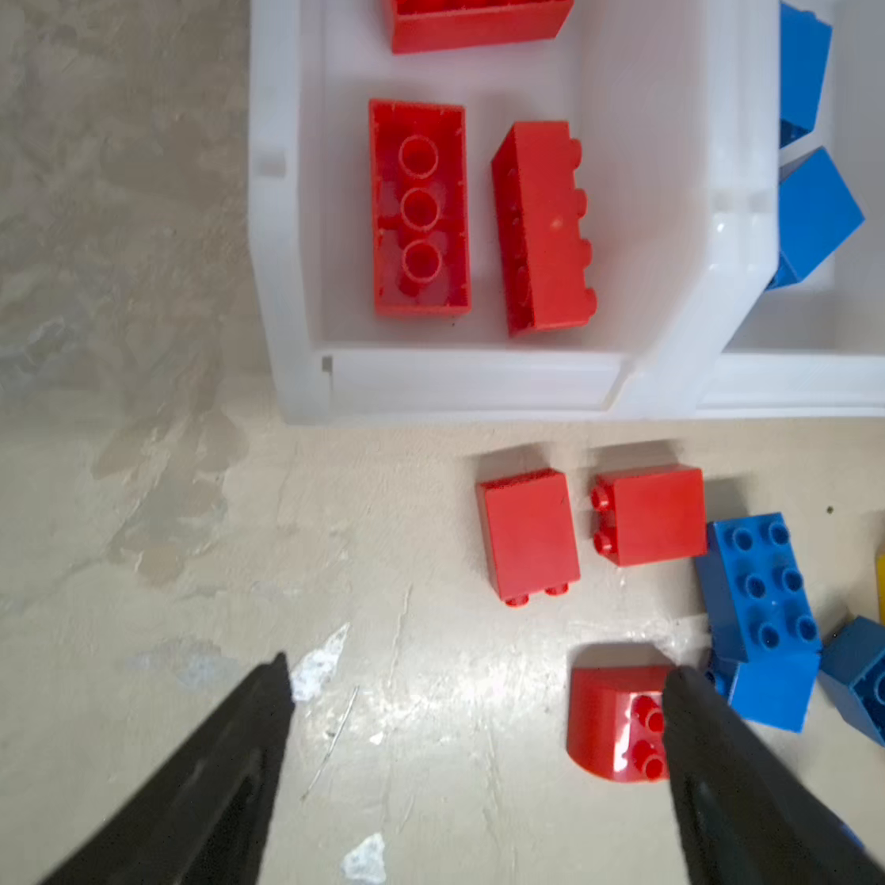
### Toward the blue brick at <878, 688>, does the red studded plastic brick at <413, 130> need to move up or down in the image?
Down.

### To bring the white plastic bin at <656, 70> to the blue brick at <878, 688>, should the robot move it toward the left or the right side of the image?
Right.

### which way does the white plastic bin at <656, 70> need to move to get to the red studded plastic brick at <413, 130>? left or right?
Left.

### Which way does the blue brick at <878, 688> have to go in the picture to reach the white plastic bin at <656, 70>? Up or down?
Up.

